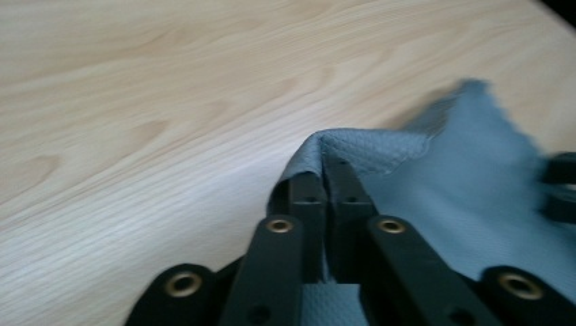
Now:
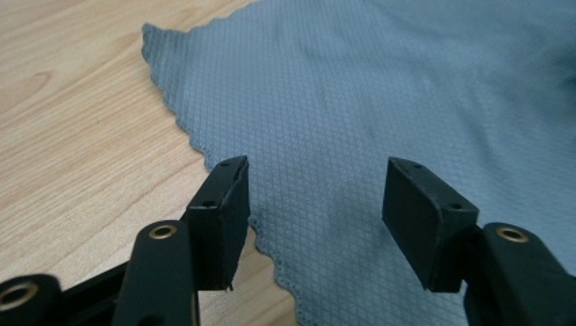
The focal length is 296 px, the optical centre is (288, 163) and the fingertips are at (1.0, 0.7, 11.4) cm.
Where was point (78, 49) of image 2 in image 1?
[92, 131]
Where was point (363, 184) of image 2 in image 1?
out of view
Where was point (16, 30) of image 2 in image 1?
[14, 87]
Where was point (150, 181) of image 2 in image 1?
out of view
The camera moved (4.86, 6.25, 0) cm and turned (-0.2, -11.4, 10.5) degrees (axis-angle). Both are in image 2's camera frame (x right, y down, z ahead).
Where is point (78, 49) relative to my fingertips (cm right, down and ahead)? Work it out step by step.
In image 1: (92, 131)
Lens distortion: small
With the camera's turn undone = (92, 131) rotated by (0.2, 11.4, -10.5) degrees = (165, 161)
Shift in y = 161 - 49 = 112 px
Pixels from centre = 161 - 163 = -2 px
Depth = (focal length * move down - pixels from centre * move ahead) / shift = (296 * 6.25 - (-2) * 0) / 112 = (1850 - 0) / 112 = 1850 / 112 = 16.5 cm
Right of the camera ≈ -11.9 cm
Down from the camera ≈ -6.4 cm
Offset = (right, down, depth) - fingertips = (-11.9, -6.4, 16.5) - (1.0, 0.7, 11.4) = (-12.9, -7.1, 5.1) cm
Between the fingers? no
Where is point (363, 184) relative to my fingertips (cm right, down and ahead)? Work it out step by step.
In image 1: out of view, so can't triangulate
Depth by eye ≈ 12.1 cm
Right of the camera = (x - centre x) * depth / focal length = (363 - 288) * 12.1 / 296 = 3.1 cm
Down from the camera = (y - centre y) * depth / focal length = (184 - 163) * 12.1 / 296 = 0.9 cm
Offset = (right, down, depth) - fingertips = (3.1, 0.9, 12.1) - (1.0, 0.7, 11.4) = (2.1, 0.2, 0.7) cm
Between the fingers? maybe
